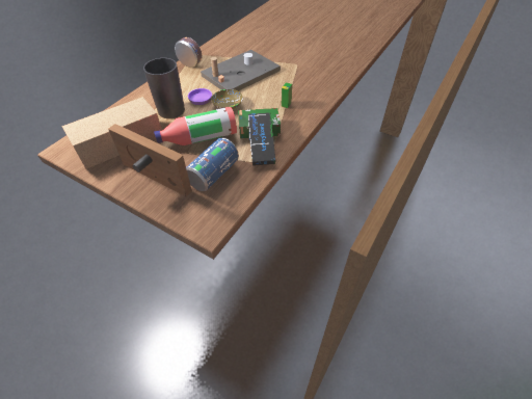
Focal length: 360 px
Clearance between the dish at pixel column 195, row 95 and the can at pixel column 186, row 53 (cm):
13
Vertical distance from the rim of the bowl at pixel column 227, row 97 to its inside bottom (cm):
2
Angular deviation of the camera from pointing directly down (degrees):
40
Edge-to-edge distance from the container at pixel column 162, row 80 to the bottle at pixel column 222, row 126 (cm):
7
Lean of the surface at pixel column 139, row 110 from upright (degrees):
90
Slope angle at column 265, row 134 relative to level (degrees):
20
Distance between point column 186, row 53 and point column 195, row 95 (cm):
17
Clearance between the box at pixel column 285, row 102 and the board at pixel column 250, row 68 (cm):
13
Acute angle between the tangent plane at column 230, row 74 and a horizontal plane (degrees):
0
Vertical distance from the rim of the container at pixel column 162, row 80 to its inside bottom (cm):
13
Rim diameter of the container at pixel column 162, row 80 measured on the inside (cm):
8
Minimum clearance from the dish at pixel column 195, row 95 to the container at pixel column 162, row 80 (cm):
2
